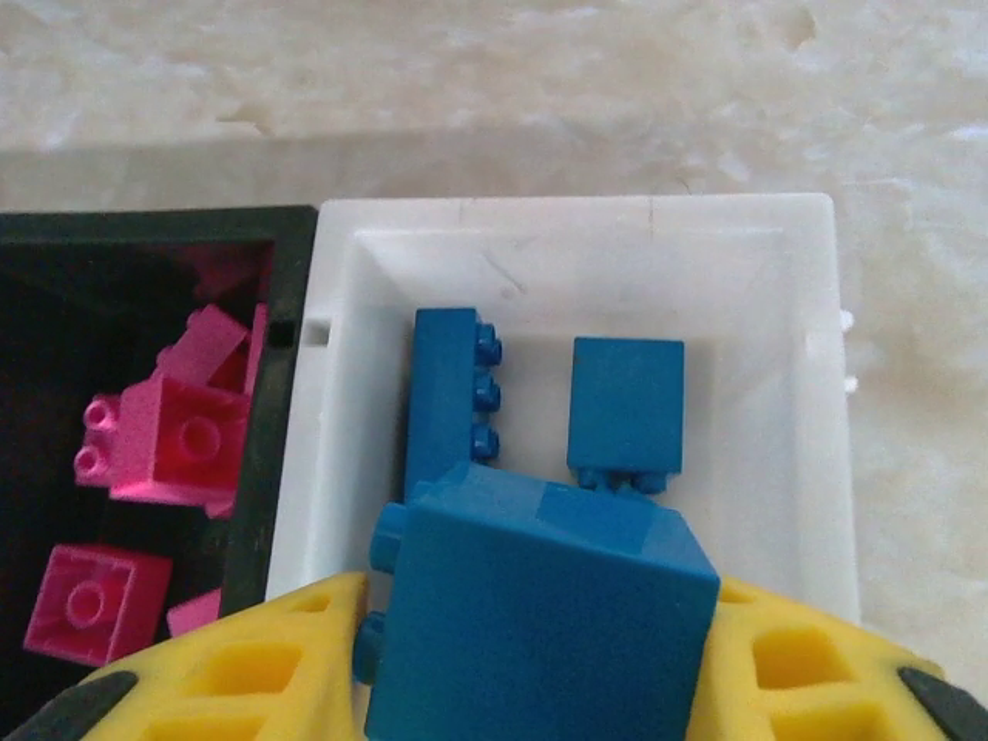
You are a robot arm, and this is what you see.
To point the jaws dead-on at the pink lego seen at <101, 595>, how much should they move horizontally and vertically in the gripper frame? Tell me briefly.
Shift 12.8 cm to the left and 7.6 cm down.
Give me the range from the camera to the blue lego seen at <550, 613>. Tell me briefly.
Depth: 7.0 cm.
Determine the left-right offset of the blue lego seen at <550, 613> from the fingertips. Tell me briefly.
Close to 0.6 cm to the right.
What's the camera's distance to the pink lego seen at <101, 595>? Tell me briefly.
Maybe 19.5 cm.
